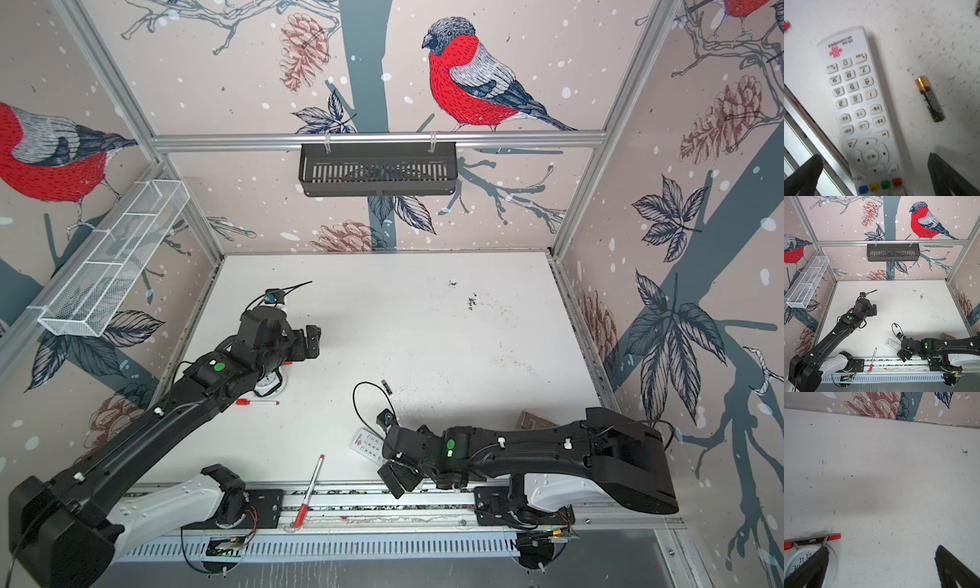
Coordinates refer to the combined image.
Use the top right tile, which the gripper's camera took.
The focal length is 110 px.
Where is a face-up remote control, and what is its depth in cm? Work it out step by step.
Location: (860, 105)
Edges: (837, 123), (887, 109)
Size in pixels = √((887 − 837)² + (123 − 109)²) = 52 px
Physical size ≈ 4.8 cm
Depth = focal length × physical size ÷ size in pixels = 110 × 4.8 ÷ 52 = 10.2 cm
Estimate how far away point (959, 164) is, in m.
0.107
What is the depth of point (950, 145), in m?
0.108
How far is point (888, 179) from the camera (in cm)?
9.6
